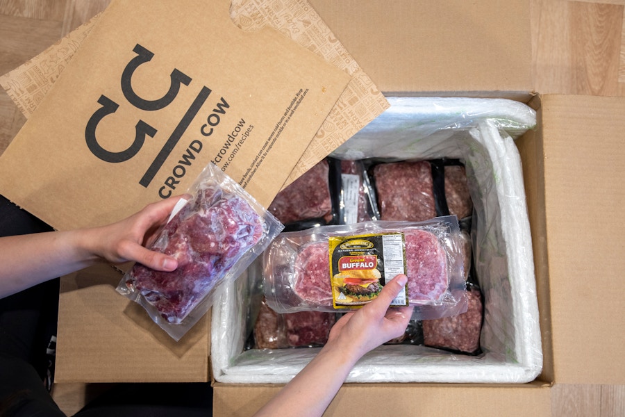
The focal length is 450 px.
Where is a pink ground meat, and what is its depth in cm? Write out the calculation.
Position in the image: (405, 191)
Endpoints: (382, 163), (428, 219)
Size in the image = sqrt((428 - 382)**2 + (219 - 163)**2) = 72 px
True size ~ 11.0 cm
Depth = focal length * true size / size in the image = 450 * 11.0 / 72 = 68.8 cm
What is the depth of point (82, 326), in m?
0.540
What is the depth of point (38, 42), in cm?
81.5
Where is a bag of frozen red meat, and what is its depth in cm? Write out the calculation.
Position in the image: (367, 266)
Endpoints: (264, 270), (462, 263)
Size in the image = sqrt((462 - 264)**2 + (270 - 263)**2) = 198 px
True size ~ 25.4 cm
Depth = focal length * true size / size in the image = 450 * 25.4 / 198 = 57.7 cm
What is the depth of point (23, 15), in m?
0.814
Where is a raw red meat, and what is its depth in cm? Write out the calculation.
Position in the image: (417, 270)
Endpoints: (296, 275), (446, 264)
Size in the image = sqrt((446 - 296)**2 + (275 - 264)**2) = 150 px
True size ~ 19.1 cm
Depth = focal length * true size / size in the image = 450 * 19.1 / 150 = 57.3 cm
